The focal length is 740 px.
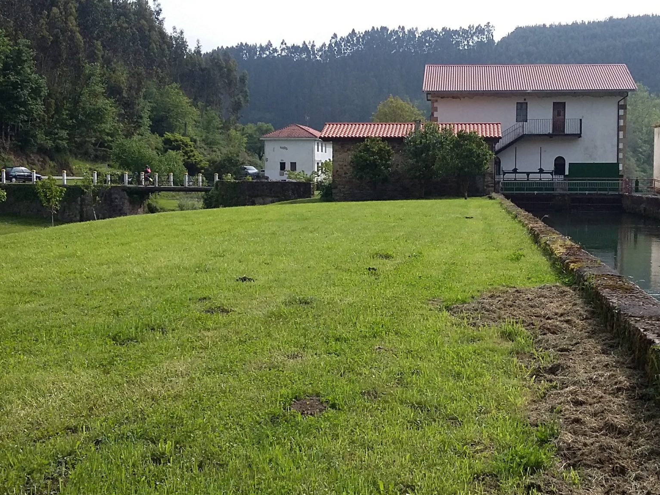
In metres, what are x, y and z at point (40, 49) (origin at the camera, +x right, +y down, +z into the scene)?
(-25.69, -17.69, 69.68)

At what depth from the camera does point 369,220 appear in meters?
18.3

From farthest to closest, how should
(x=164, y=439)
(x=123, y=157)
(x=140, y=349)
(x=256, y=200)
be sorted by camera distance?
(x=123, y=157) → (x=256, y=200) → (x=140, y=349) → (x=164, y=439)

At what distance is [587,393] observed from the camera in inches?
170

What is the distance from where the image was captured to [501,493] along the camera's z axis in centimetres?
309

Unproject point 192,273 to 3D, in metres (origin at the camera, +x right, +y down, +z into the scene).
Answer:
(-1.64, 0.32, 9.20)

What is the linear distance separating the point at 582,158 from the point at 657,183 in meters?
4.68

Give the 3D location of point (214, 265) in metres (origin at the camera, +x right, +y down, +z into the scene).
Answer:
(-1.50, 0.24, 9.90)

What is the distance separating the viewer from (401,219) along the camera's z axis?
18.8m

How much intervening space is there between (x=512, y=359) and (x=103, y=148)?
2610 inches

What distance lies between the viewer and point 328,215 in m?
20.7

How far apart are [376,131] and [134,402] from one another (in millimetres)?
33088

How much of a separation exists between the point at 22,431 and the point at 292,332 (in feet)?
7.83

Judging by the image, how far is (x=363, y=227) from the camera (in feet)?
53.4

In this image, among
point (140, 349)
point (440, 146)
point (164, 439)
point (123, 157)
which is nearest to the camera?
point (164, 439)

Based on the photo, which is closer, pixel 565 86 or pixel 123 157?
pixel 565 86

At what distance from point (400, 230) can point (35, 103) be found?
50128 mm

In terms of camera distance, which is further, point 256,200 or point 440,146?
point 256,200

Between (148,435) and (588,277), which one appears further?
(588,277)

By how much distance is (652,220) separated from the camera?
90.0 feet

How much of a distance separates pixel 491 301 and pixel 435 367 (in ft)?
8.44

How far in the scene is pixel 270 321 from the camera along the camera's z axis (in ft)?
21.1

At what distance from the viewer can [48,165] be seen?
2344 inches
